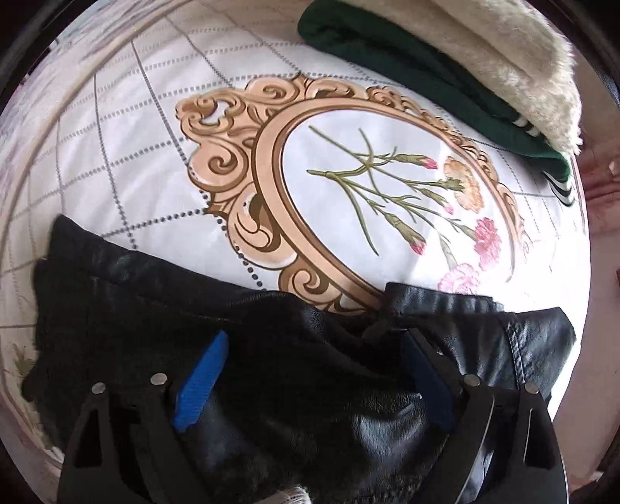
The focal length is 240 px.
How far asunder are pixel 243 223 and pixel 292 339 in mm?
96

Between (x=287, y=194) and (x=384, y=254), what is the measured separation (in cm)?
9.5

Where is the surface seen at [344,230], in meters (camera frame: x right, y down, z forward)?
(0.028, -0.027, 0.192)

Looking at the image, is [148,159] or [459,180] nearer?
[148,159]

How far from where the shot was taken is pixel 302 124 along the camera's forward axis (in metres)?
0.20

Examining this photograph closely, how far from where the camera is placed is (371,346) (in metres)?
0.14

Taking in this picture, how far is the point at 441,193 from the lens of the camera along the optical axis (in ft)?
0.71

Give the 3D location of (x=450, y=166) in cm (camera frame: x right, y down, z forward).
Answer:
(16.2, -11.2, 22.4)

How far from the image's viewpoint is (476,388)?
0.06m

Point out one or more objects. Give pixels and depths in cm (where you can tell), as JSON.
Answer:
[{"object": "gold floral medallion", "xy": [388, 194], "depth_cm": 20.3}, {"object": "bedspread", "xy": [163, 163], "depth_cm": 17.1}, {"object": "black leather jacket", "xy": [295, 372], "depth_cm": 13.5}, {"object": "cream fuzzy garment", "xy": [504, 58]}]

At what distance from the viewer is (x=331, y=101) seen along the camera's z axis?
207mm

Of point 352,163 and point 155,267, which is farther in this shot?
point 352,163

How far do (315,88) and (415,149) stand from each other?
128mm

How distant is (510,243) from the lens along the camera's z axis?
23.3cm

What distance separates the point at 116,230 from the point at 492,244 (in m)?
0.40

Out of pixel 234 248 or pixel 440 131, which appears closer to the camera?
pixel 234 248

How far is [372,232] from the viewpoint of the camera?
196 millimetres

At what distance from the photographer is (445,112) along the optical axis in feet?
0.80
